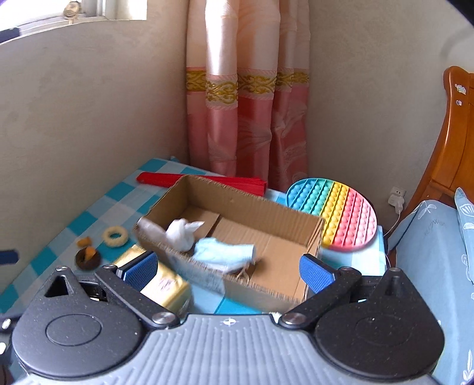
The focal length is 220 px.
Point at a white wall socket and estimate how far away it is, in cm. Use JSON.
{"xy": [397, 191], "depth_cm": 90.1}
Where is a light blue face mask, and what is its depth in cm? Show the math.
Pixel: (222, 257)
Opposite edges: (194, 251), (253, 261)
Apparent span = sqrt((253 - 194)^2 + (261 - 251)^2) = 60 px
Real span ≈ 8.0 cm
Depth = focal length * real span / apparent span = 220 * 8.0 / 60 = 29.3 cm
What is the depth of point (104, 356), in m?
0.037
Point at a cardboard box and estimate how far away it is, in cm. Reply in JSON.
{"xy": [236, 217], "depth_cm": 35.9}
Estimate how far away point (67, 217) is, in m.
0.350
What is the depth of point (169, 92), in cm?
51.0
